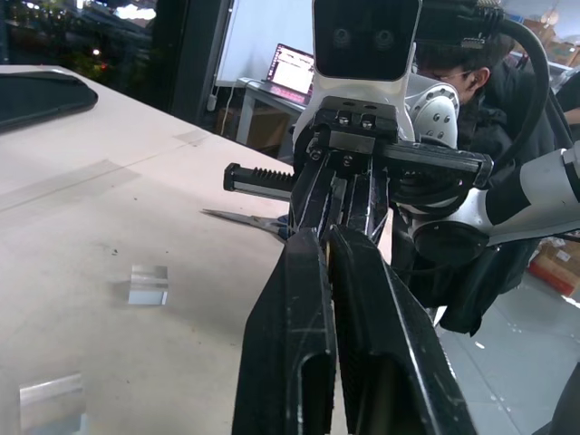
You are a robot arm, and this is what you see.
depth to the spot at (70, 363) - 8.6 inches
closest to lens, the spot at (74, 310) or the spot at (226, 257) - the spot at (74, 310)
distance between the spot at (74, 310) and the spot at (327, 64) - 9.3 inches
